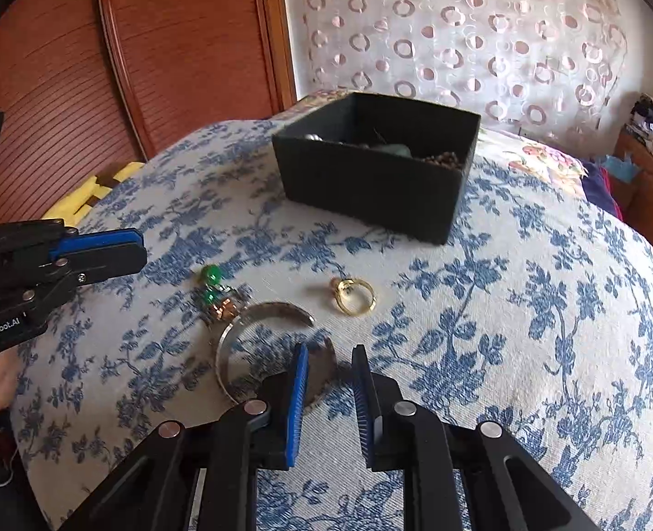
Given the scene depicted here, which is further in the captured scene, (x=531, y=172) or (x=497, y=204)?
(x=531, y=172)

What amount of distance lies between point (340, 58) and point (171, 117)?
1530 millimetres

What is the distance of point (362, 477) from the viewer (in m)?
0.092

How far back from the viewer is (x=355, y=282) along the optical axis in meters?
0.153

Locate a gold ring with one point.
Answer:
[354, 295]

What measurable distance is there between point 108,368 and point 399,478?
179 mm

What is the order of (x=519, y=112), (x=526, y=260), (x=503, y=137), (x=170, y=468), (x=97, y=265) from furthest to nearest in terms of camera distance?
(x=519, y=112)
(x=503, y=137)
(x=526, y=260)
(x=97, y=265)
(x=170, y=468)

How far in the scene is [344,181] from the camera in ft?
0.579

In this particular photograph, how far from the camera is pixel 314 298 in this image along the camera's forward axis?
156 millimetres

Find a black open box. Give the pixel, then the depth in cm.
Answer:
(367,190), 17.2 cm

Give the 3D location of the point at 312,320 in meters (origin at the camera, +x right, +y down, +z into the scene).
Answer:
(-0.007, 0.029, 0.146)

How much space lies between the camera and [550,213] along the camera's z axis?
0.190 m

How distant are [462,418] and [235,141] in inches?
14.50

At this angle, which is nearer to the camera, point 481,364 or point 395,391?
point 395,391

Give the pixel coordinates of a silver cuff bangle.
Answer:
(258, 337)

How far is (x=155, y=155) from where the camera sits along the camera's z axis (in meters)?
0.775

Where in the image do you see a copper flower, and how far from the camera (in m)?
(216, 298), 0.159 m

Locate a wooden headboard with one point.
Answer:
(102,90)

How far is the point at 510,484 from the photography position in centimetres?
4.0

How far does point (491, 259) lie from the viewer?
16.2 cm

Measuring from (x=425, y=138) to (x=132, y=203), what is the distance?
32.2 cm

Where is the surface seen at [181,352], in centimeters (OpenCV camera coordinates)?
(-8.2, 4.8, 13.9)
